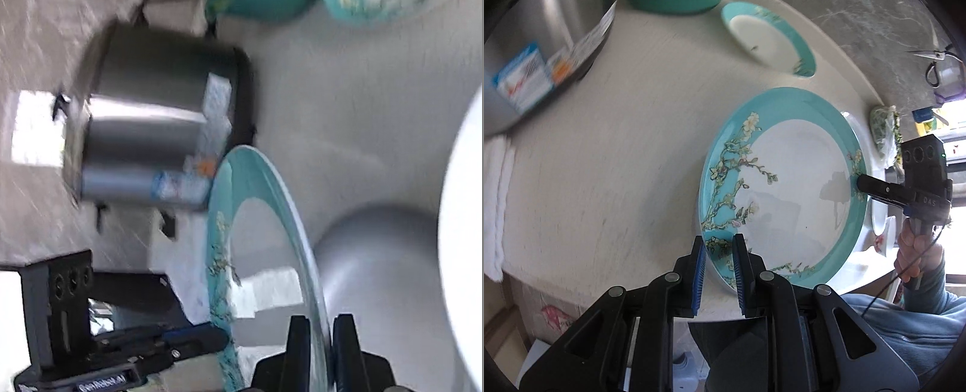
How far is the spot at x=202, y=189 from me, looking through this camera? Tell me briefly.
Looks like 414 millimeters.
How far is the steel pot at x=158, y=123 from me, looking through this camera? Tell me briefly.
Looks like 372 millimeters.
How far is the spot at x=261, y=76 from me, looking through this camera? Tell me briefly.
Looks like 429 millimeters.
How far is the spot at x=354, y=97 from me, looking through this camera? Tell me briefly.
Looks like 271 millimeters.
